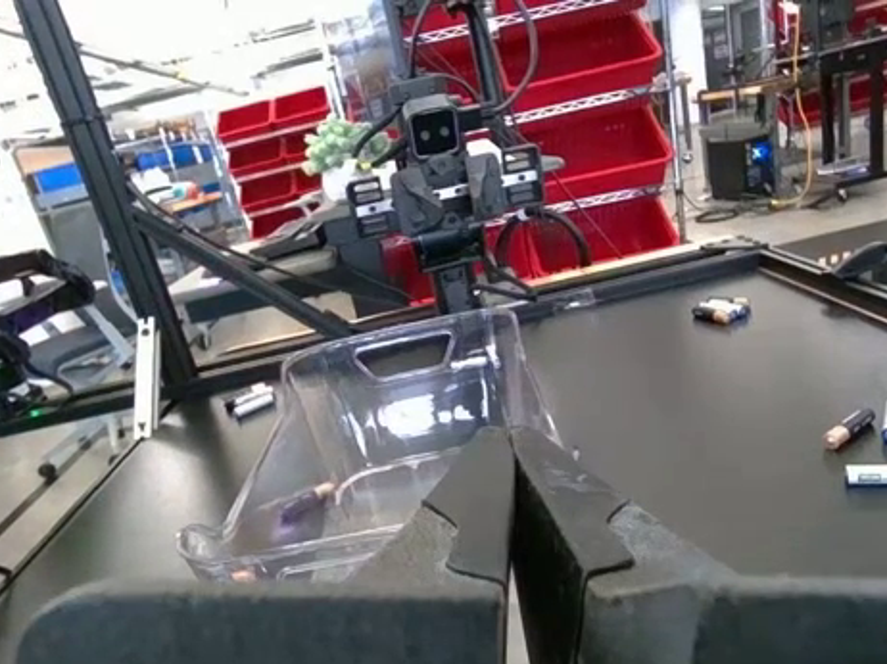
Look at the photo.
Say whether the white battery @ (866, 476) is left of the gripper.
no
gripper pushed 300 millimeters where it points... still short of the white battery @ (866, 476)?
no
